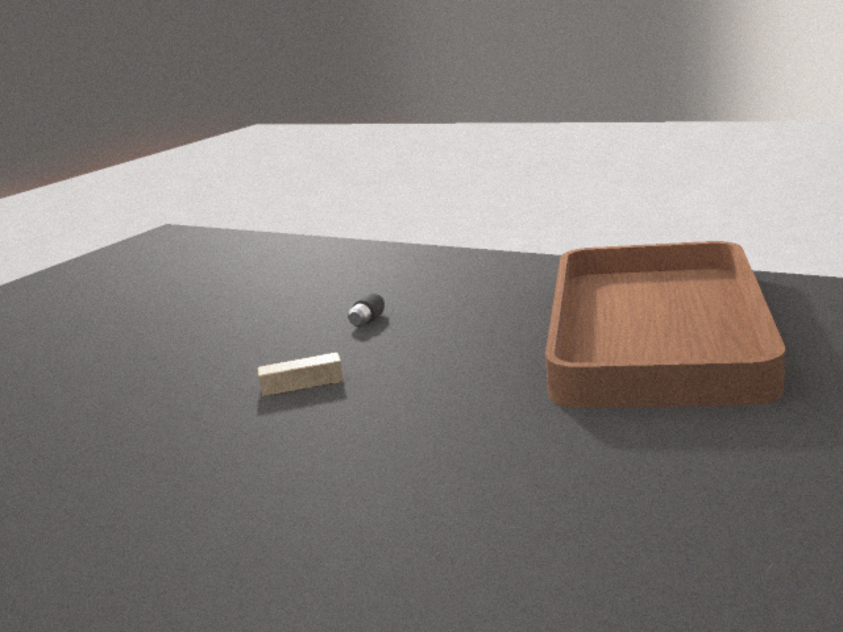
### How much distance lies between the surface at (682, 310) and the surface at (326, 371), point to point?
26.8 centimeters

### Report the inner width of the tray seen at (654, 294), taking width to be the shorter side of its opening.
13.2 centimeters

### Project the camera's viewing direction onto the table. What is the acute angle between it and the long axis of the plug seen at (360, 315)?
28°

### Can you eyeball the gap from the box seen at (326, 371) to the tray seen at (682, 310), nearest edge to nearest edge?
14.4 centimeters

